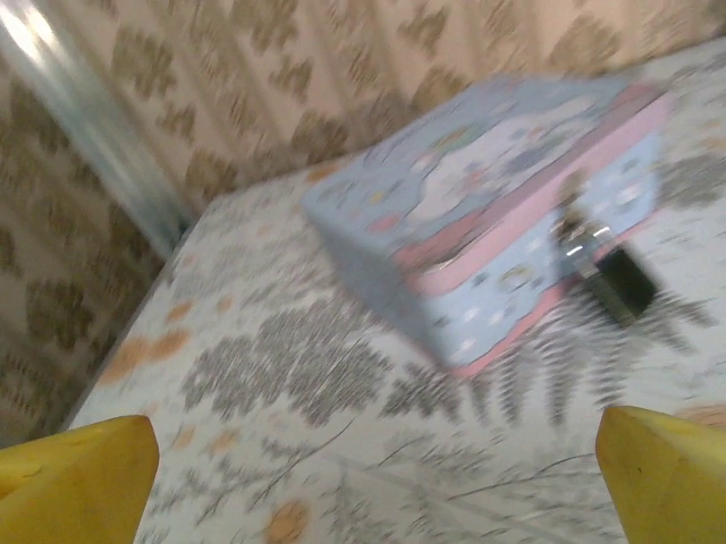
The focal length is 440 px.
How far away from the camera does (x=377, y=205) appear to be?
228 millimetres

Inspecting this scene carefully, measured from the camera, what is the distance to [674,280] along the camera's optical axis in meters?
0.221

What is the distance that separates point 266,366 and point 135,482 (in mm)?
189

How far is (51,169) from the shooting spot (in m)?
0.428

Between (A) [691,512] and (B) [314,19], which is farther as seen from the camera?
(B) [314,19]

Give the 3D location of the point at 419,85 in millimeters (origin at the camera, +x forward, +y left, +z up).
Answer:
(458, -54, 195)

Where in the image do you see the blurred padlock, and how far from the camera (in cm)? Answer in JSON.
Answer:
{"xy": [619, 281], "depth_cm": 20.8}

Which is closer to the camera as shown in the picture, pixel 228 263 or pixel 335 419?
pixel 335 419

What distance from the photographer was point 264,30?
1.415 ft

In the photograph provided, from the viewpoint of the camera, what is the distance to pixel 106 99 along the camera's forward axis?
47.0 centimetres

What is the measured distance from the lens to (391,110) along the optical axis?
18.73 inches

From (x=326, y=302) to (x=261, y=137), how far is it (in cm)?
27.7

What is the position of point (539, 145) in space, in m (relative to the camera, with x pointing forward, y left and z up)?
(0.219, -0.086, 0.063)

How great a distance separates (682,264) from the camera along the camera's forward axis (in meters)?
0.227

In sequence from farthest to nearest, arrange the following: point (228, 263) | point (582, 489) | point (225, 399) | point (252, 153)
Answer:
point (252, 153), point (228, 263), point (225, 399), point (582, 489)

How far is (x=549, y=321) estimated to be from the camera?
0.749 ft

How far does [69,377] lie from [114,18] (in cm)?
34.7

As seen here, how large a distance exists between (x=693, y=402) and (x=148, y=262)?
0.528 metres
